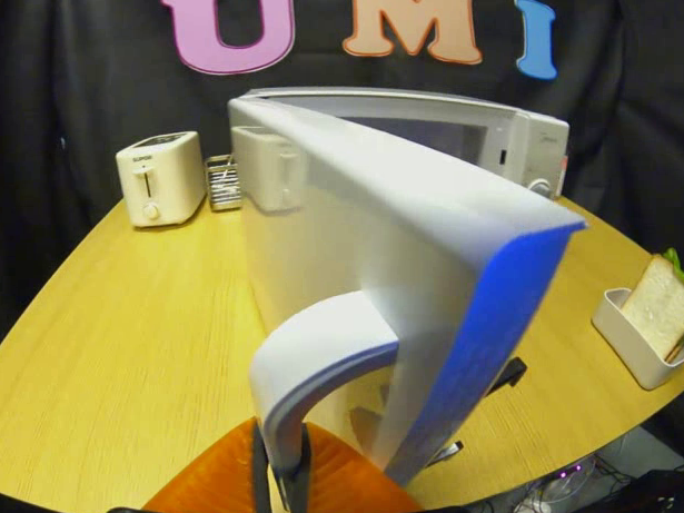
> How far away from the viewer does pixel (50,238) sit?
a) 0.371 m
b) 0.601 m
b) 0.601 m
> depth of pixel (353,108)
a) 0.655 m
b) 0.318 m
b) 0.318 m
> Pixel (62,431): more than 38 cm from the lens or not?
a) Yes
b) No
b) No
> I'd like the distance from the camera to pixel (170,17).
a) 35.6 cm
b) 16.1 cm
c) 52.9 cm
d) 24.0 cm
c) 52.9 cm
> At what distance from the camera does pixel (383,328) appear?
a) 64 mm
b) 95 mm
b) 95 mm
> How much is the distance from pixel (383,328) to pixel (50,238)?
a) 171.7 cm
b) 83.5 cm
b) 83.5 cm
